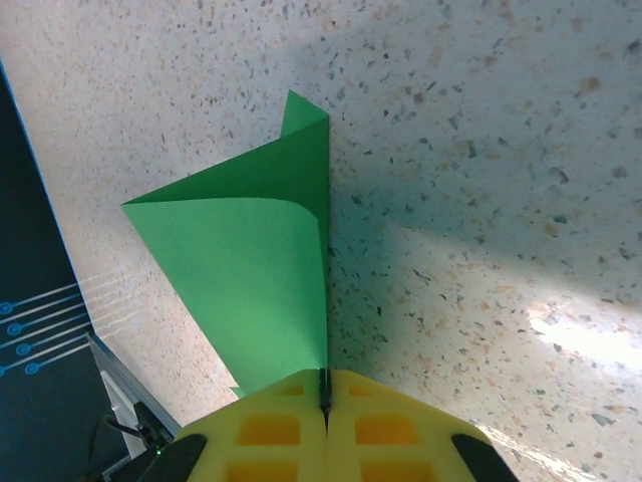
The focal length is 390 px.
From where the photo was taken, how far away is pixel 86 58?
0.272 m

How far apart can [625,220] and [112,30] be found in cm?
26.8

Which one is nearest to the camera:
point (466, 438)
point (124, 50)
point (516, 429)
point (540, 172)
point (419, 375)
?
point (466, 438)

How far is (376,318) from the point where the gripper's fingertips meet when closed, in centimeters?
6.0

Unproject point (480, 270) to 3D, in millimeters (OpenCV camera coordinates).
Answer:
(46, 7, 113)

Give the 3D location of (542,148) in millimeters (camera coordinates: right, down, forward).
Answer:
(52, -23, 91)

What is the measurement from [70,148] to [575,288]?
0.424 m

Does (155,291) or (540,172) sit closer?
(540,172)

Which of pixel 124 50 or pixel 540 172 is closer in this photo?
pixel 540 172

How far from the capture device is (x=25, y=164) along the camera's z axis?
56.0cm

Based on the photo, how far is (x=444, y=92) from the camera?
103mm

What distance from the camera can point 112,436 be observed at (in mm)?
725

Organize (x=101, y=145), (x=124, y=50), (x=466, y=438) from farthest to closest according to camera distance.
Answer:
(x=101, y=145) > (x=124, y=50) > (x=466, y=438)

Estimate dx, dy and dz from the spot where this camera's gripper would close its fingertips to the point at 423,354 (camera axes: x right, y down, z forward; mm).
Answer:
(34, 4, 45)

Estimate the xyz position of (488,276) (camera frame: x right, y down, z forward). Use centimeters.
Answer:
(4.7, 0.9, 11.2)

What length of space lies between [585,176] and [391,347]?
8.8cm

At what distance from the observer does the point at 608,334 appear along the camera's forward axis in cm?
9.4

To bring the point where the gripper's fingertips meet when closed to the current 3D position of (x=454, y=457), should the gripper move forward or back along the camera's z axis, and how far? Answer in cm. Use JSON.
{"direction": "back", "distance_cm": 3.7}

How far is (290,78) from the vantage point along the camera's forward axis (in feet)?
0.463

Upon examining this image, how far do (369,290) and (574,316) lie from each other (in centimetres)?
6.7

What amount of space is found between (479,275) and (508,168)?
3.2cm

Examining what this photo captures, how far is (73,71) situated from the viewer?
0.300 metres

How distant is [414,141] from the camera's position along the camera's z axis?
114 mm

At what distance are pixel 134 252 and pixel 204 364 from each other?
114 millimetres

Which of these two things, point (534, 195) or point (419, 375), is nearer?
point (534, 195)

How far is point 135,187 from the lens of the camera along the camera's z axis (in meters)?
0.284

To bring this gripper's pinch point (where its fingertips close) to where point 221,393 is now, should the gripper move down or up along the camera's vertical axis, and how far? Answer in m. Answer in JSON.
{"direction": "down", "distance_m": 0.077}
